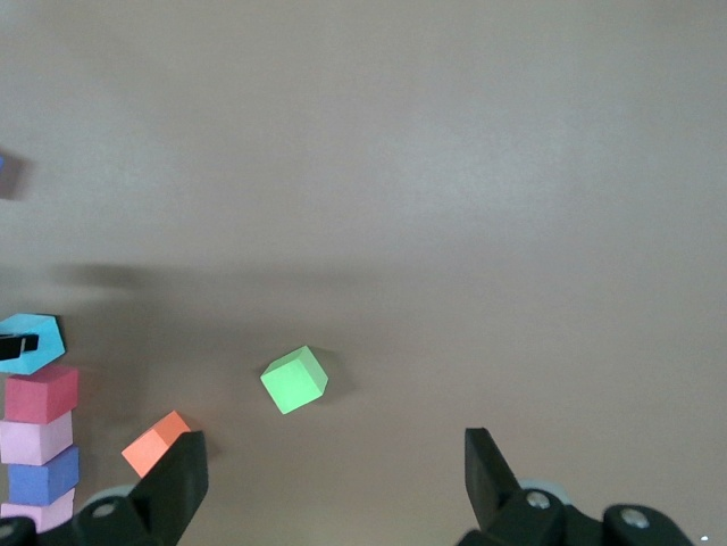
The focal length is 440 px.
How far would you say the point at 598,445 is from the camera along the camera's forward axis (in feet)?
2.030

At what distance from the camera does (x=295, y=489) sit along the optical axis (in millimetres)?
658

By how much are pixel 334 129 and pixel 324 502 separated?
0.540 meters

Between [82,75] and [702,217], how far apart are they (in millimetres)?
845

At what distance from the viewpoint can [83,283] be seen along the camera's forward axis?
63.1cm

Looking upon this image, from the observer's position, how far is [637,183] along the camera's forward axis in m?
0.565

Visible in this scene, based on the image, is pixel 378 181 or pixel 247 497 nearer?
pixel 378 181

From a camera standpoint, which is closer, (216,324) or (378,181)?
(378,181)

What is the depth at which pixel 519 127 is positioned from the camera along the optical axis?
1.851 feet

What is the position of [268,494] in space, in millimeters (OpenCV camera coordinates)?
(-148, 332, 662)

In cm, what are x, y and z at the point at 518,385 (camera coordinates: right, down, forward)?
(21.3, 15.4, 61.3)

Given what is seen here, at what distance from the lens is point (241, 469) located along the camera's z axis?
65.9 cm

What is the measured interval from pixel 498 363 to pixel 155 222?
20.37 inches

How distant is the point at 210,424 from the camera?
0.651 m

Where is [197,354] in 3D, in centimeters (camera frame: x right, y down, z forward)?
(-24.6, 11.5, 63.6)

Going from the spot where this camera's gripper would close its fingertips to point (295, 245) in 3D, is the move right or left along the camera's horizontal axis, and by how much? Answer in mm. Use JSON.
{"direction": "left", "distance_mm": 86}

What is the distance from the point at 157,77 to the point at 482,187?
1.500 ft

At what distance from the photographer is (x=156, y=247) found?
61.7 centimetres

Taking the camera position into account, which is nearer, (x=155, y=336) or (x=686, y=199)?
(x=686, y=199)

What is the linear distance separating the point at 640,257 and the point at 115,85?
2.428 ft

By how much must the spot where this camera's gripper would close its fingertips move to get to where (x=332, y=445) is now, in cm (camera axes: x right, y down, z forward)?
(-3.9, 19.0, 48.0)

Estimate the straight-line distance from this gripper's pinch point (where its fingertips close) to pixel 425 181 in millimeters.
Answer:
464

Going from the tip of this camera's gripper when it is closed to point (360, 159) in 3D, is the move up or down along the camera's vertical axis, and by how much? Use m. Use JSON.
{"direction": "up", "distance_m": 0.212}

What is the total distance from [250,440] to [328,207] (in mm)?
363

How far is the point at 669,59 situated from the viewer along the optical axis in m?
0.541
